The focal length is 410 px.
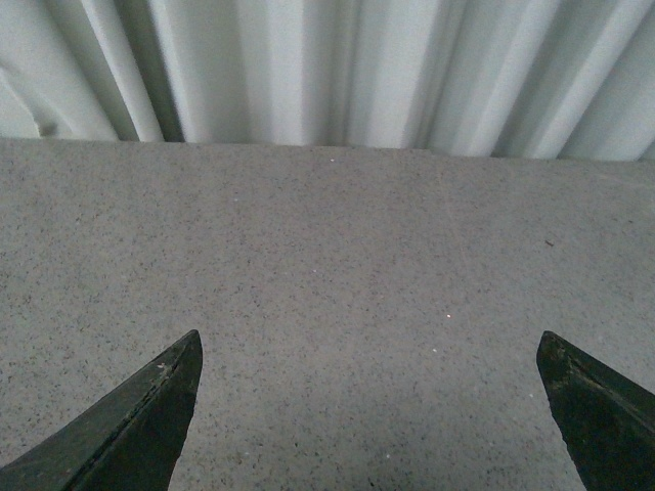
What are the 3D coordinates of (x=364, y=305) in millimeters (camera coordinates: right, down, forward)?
(35, 52, 383)

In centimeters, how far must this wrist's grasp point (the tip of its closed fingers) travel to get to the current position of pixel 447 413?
26.3

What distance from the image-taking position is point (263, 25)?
0.443 metres

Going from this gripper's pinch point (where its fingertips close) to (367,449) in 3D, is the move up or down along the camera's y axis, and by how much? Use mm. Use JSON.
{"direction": "down", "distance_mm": 127}

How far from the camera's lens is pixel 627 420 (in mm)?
72

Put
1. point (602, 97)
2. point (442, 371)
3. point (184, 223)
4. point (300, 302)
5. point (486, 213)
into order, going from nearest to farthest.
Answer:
point (442, 371) < point (300, 302) < point (184, 223) < point (486, 213) < point (602, 97)

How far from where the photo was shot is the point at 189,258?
40.6cm

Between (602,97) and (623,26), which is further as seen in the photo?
(602,97)

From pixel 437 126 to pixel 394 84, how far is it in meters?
0.108

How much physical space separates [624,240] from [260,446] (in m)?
0.448

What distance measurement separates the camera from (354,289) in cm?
39.4

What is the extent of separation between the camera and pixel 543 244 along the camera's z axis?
0.447m

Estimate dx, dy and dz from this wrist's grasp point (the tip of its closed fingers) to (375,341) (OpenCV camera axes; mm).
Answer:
(34, 58, 260)

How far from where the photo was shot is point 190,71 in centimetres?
46.2

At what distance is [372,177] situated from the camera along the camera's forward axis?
1.647 feet

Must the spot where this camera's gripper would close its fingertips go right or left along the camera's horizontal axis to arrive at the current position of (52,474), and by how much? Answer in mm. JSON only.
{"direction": "left", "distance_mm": 48}

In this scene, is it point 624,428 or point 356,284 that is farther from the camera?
point 356,284

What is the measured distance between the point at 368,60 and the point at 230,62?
166 mm

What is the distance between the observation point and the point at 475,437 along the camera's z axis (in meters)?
0.314

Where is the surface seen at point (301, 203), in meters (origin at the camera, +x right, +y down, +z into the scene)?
(-0.030, -0.054, 0.466)

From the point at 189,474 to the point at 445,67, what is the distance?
19.57 inches

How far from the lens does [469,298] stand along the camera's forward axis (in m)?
0.396

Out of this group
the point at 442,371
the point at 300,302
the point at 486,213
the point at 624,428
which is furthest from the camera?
the point at 486,213

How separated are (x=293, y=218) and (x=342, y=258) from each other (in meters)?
0.075

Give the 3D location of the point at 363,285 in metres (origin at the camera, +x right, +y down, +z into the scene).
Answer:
(0.035, 0.035, 0.398)

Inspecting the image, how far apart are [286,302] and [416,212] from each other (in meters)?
0.189

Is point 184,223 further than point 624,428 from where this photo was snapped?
Yes
